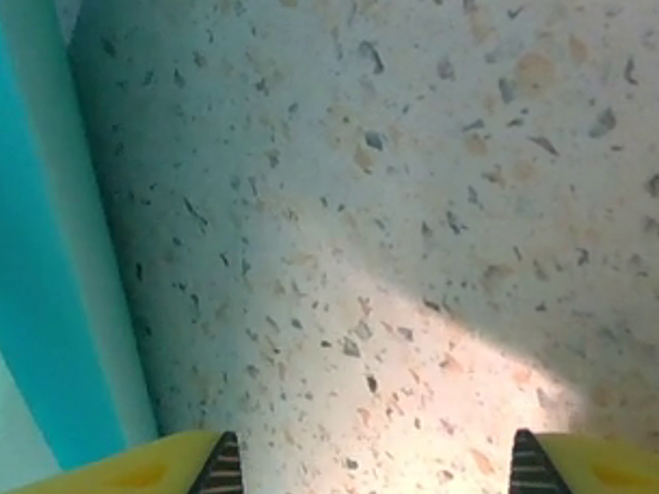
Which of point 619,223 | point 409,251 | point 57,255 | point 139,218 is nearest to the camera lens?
point 619,223

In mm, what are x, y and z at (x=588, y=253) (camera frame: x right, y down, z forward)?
(27, 1, 88)

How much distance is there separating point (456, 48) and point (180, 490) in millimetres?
53

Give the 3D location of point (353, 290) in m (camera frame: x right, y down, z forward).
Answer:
(0.003, 0.006, 0.118)

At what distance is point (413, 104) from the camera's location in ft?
0.325

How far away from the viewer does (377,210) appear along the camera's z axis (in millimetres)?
109

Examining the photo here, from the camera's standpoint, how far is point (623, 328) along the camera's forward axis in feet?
0.288

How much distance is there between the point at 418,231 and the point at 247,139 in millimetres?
34

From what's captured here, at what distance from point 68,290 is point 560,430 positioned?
80 mm

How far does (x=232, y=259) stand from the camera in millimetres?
137

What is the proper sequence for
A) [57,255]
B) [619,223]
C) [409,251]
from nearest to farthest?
[619,223], [409,251], [57,255]

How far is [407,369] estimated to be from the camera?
0.375ft

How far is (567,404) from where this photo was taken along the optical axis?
9.6 centimetres

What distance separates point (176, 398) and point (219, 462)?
0.080m

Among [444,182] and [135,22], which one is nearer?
[444,182]

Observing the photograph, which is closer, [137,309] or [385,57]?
[385,57]

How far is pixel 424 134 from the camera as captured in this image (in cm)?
9.9

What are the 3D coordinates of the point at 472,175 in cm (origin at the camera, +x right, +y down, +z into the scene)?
(1.6, -0.8, 9.6)

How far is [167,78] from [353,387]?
5.7cm

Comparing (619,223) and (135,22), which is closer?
(619,223)

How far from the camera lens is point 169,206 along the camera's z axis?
147 millimetres

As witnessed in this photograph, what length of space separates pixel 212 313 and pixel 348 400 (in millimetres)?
32

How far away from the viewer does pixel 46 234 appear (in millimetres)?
133
